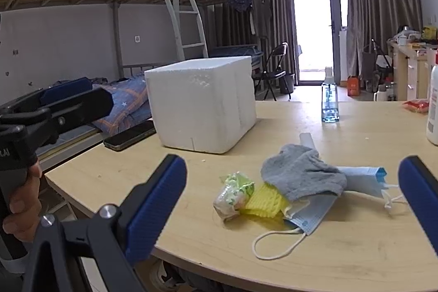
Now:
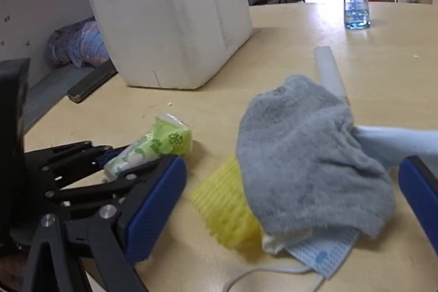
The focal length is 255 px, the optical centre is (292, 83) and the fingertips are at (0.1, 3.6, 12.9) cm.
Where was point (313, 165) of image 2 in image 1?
[303, 173]
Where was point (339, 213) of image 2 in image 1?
[320, 186]
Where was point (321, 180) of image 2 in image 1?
[308, 177]
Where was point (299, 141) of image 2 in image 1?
[295, 165]
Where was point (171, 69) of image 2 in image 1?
[207, 138]
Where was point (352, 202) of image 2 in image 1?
[324, 181]
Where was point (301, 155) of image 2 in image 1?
[297, 170]
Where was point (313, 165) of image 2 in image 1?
[303, 172]
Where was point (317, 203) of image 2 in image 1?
[308, 185]
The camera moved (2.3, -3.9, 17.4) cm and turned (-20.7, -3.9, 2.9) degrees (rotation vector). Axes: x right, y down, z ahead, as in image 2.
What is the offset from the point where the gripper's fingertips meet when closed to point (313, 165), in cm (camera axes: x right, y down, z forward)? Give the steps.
Same point in image 1: (303, 173)
Lens distortion: too large to triangulate
Depth by eye ≈ 12.1 cm
Right of the camera ≈ 1.1 cm
Down from the camera ≈ 4.1 cm
From the fingertips = (right, down, depth) - fingertips = (1.1, 4.1, 12.1) - (0.1, 3.6, 12.9) = (1.0, 0.5, -0.8) cm
If I closed now, would that point be between the fingertips? yes
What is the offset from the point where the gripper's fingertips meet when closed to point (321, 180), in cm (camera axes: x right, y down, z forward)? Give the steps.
Same point in image 1: (308, 177)
Lens distortion: too large to triangulate
Depth by eye ≈ 11.6 cm
Right of the camera ≈ 1.4 cm
Down from the camera ≈ 4.7 cm
From the fingertips = (right, down, depth) - fingertips = (1.4, 4.7, 11.6) - (0.1, 3.6, 12.9) = (1.3, 1.1, -1.3) cm
If I closed now, would that point be between the fingertips? yes
